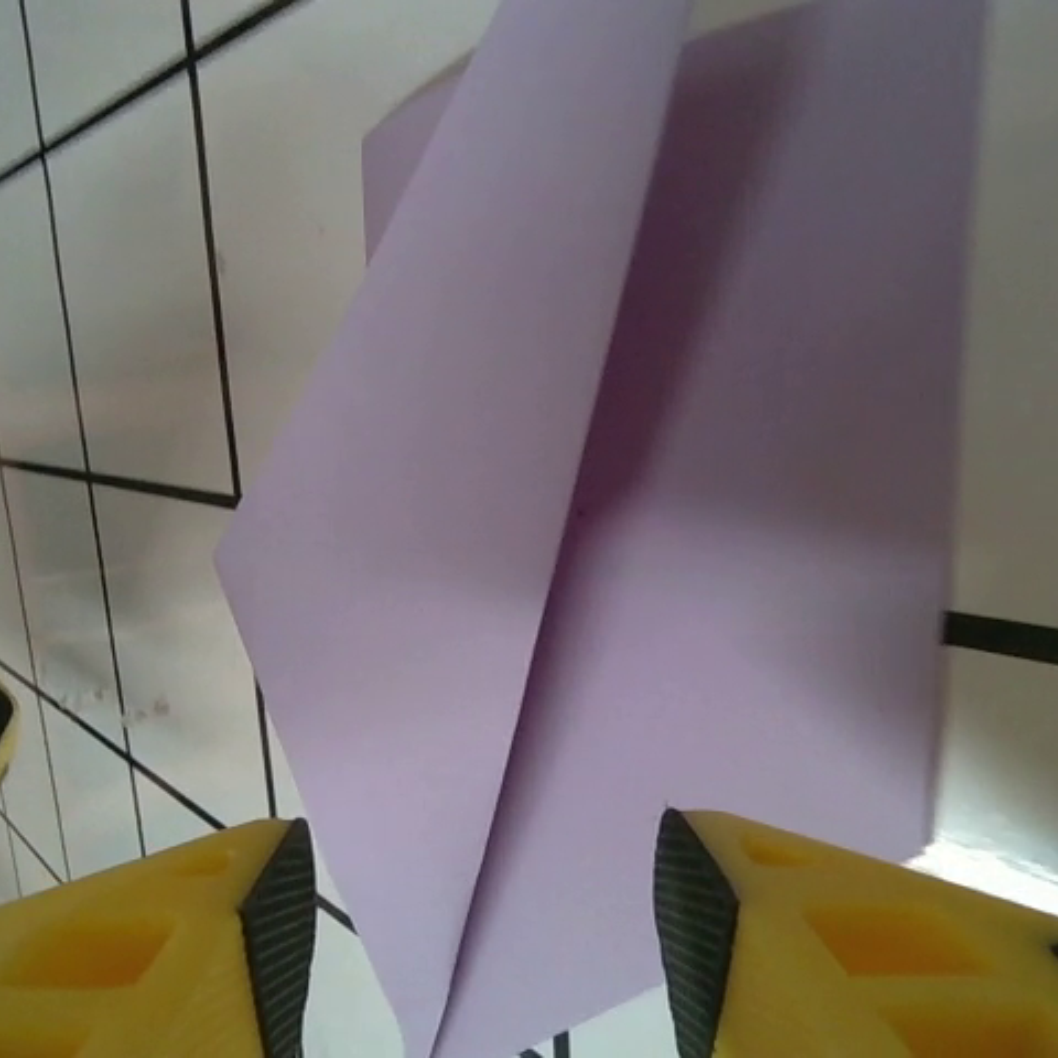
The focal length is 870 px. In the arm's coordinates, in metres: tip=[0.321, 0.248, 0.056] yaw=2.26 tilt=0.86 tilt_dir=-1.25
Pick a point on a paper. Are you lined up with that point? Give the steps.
Paper: pixel (699, 622)
Where the gripper would land if lowered vertically: (717, 738)
Offset right in the picture ≈ -0.003 m
Offset up in the picture ≈ 0.017 m
Picture right, in the arm's axes = (cos(yaw), sin(yaw)) = (cos(2.26), sin(2.26)) = (-0.636, 0.772)
Picture up, in the arm's axes = (-sin(yaw), cos(yaw)) = (-0.772, -0.636)
Move = offset right × picture right + offset up × picture up = -0.003 × (-0.636, 0.772) + 0.017 × (-0.772, -0.636) = (-0.011, -0.013) m
Goal = tip + move = (0.321, 0.248) + (-0.011, -0.013) = (0.310, 0.235) m
Distance to move = √((-0.011)² + (-0.013)²) = 0.017 m
Lined up (within 0.02 m)? 0.017 < 0.02, so yes
